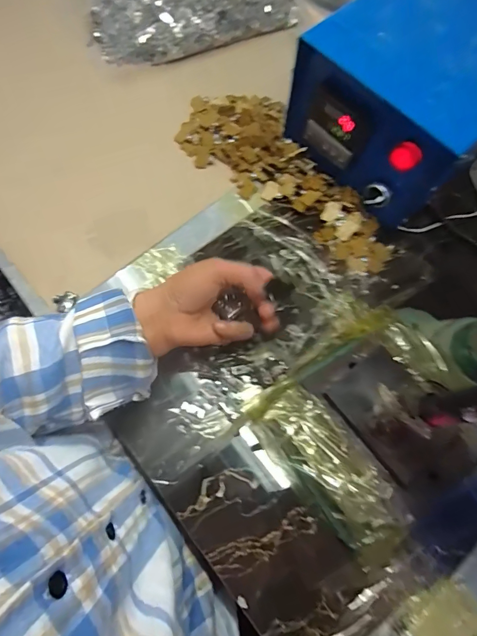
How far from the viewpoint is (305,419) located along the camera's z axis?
35.7 centimetres

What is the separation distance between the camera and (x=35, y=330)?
309mm

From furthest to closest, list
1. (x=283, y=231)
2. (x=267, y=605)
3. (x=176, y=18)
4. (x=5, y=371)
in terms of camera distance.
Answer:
(x=176, y=18) > (x=283, y=231) > (x=267, y=605) > (x=5, y=371)

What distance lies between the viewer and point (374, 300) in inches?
17.66

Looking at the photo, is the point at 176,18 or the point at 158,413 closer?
the point at 158,413

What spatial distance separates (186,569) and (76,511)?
0.201 m

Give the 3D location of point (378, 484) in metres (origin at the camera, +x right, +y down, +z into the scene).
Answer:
(0.118, 0.142, 0.343)

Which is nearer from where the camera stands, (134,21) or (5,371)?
(5,371)

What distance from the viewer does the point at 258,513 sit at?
14.20 inches

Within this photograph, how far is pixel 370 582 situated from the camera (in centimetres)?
35.3

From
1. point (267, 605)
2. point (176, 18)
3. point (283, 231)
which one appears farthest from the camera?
point (176, 18)

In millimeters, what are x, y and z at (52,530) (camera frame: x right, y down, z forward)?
(-104, 118, 209)

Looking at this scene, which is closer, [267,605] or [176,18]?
[267,605]

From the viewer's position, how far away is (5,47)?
0.557 m

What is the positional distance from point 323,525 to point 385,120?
14.96 inches

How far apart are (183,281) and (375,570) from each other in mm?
307

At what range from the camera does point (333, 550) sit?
35.7cm

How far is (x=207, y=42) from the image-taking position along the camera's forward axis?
531 mm

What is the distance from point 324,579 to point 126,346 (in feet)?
0.877

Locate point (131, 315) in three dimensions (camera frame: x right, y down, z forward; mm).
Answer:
(-90, -2, 316)

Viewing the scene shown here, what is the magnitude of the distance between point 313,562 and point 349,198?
1.248ft

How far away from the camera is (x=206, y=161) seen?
0.481 meters

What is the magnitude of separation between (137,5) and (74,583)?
2.212 feet
